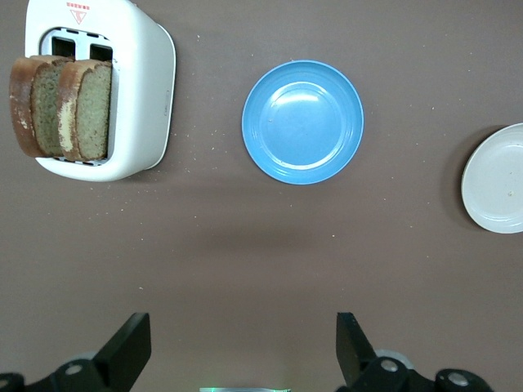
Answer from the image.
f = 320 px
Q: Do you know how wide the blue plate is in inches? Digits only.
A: 7.8
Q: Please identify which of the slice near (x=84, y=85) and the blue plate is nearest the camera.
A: slice
